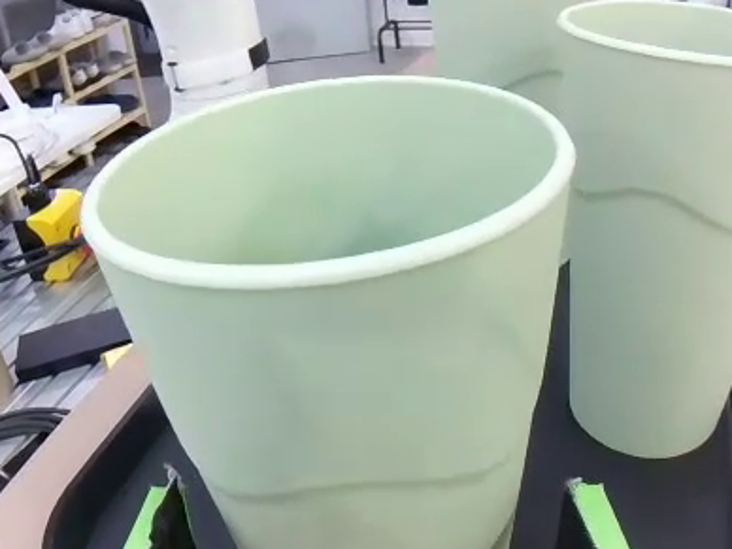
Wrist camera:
[INFO] camera range to the spot at pixel (x=672, y=372): 8.6 inches
[INFO] distance to the spot at pixel (x=706, y=534) minus distance to the spot at pixel (x=129, y=255): 4.5 inches
[INFO] measured depth of the spot at pixel (x=134, y=463): 10.5 inches
[INFO] closest to lens, the spot at pixel (x=580, y=415) or the spot at pixel (x=719, y=17): the spot at pixel (x=719, y=17)
[INFO] estimated 3D distance, the spot at pixel (x=580, y=415) to the spot at pixel (x=706, y=534): 2.8 inches
[INFO] the spot at pixel (x=129, y=255) to the spot at pixel (x=672, y=372) dist: 7.5 inches
[INFO] the spot at pixel (x=89, y=80) camera range: 116.8 inches
